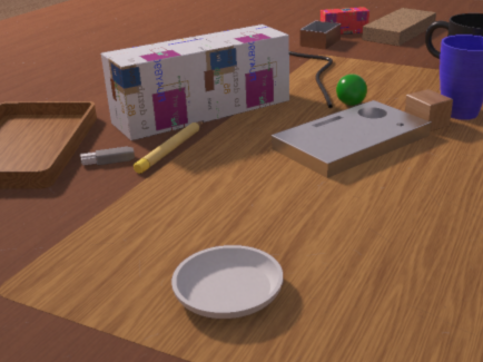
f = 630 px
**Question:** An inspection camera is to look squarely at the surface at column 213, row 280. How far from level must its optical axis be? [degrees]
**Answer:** 90 deg

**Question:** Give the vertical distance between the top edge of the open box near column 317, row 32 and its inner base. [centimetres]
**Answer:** 2.6 cm

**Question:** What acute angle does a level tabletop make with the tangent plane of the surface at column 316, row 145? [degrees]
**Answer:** 0 deg

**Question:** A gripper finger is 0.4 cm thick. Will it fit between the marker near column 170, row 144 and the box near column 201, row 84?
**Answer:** Yes

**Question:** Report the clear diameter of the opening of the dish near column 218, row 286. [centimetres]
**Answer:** 7.7 cm

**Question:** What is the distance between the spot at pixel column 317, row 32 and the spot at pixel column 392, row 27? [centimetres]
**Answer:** 13.2 cm

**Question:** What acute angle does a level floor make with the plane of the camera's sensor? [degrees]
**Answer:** 62 deg

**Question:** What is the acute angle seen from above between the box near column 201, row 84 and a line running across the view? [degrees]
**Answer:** 31 deg

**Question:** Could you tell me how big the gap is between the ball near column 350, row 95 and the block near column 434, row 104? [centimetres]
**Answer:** 6.1 cm

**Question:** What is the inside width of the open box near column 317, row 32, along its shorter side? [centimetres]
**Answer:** 4.3 cm

